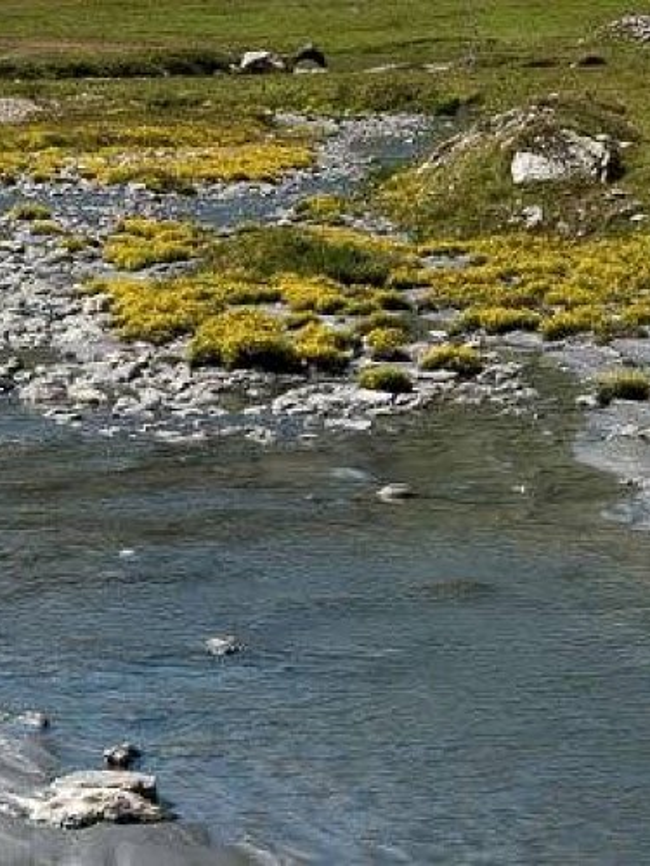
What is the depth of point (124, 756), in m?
14.414
